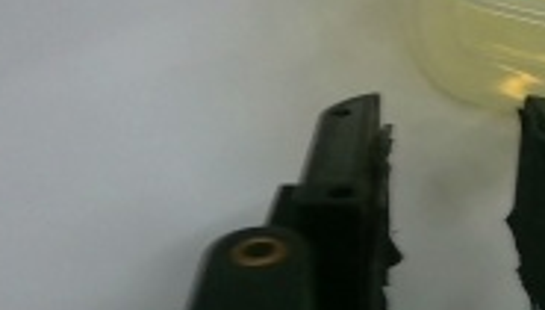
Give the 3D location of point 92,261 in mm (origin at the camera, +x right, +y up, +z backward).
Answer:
(-38, -23, -150)

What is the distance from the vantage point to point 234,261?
0.07 meters

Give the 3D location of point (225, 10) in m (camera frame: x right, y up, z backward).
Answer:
(-0.012, 0.040, -0.181)

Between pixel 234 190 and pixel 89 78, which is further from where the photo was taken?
pixel 89 78

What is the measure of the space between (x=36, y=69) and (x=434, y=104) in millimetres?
103

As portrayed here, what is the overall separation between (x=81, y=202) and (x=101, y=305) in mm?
26

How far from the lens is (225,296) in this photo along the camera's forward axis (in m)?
0.07

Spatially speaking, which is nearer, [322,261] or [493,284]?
[322,261]

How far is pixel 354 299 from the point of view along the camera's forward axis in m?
0.08

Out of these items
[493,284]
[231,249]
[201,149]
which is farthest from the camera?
[201,149]

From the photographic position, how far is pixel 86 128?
0.548 feet

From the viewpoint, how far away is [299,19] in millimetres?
177

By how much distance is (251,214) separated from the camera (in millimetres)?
150

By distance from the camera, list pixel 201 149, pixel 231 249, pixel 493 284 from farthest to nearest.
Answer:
pixel 201 149 > pixel 493 284 > pixel 231 249

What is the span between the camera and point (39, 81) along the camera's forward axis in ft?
0.58

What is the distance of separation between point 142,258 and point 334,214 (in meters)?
0.08

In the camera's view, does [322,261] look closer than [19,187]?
Yes

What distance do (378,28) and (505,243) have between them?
69mm

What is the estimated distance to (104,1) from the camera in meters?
0.19

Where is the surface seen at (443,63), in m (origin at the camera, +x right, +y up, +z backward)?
(0.044, 0.024, -0.161)

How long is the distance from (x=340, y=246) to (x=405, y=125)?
8.4 centimetres

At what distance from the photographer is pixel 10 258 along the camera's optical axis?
0.500ft

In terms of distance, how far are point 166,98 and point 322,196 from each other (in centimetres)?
9.7
